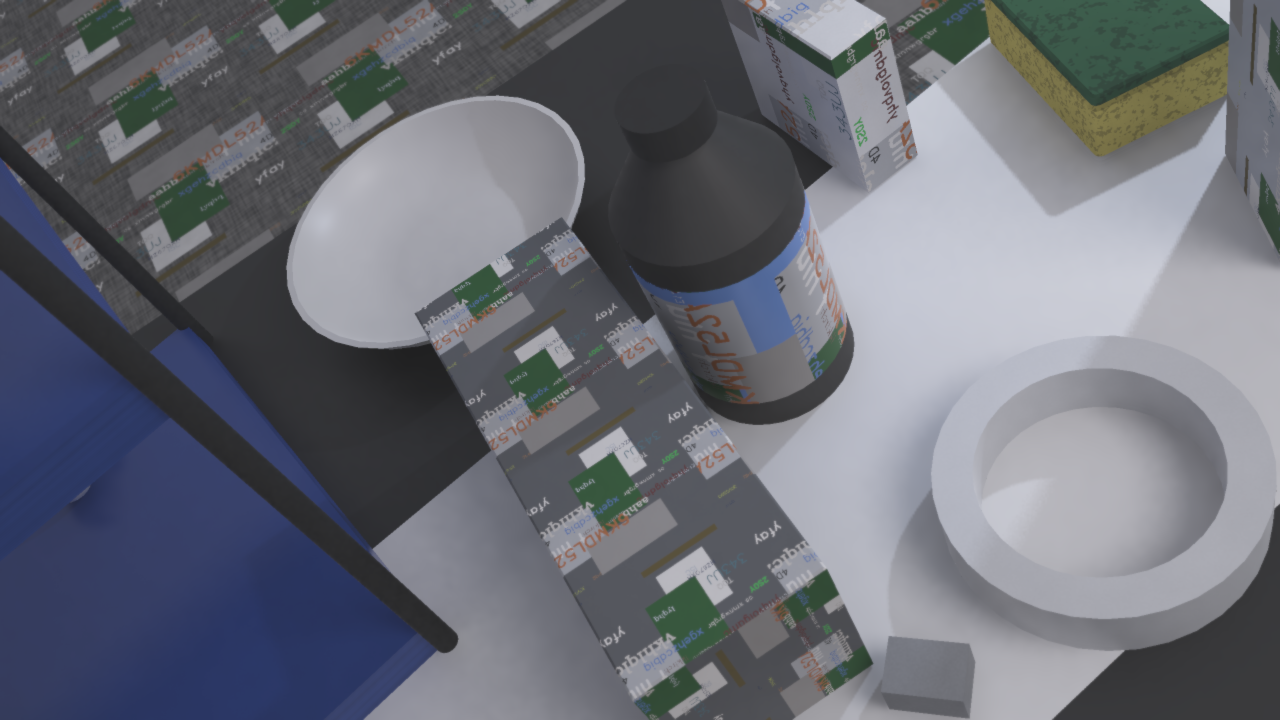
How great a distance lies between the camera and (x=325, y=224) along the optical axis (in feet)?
1.98

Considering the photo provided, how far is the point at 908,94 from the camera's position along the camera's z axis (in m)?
1.65

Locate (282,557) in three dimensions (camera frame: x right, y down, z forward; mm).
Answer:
(-142, 78, 500)

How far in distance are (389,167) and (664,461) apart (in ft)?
0.94

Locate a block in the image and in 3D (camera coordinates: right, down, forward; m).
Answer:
(928, 676), at (0.089, 0.097, 0.388)

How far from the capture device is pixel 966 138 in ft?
1.74

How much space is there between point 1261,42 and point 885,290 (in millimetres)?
157

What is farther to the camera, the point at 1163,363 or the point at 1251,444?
the point at 1163,363

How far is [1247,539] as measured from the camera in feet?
1.22

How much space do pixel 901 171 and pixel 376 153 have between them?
255 mm

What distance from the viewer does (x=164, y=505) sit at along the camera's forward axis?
1.768 ft

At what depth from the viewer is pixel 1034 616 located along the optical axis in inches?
15.24

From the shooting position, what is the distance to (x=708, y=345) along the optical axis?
1.453ft

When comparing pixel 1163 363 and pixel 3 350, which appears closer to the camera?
pixel 3 350

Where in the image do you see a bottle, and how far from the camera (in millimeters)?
(727, 251), 403 millimeters

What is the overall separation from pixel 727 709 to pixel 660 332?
18.4cm

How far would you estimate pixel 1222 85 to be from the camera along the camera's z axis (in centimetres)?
49.0

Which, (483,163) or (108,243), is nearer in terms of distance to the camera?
(108,243)

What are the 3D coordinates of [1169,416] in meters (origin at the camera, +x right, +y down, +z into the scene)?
(0.177, 0.019, 0.422)
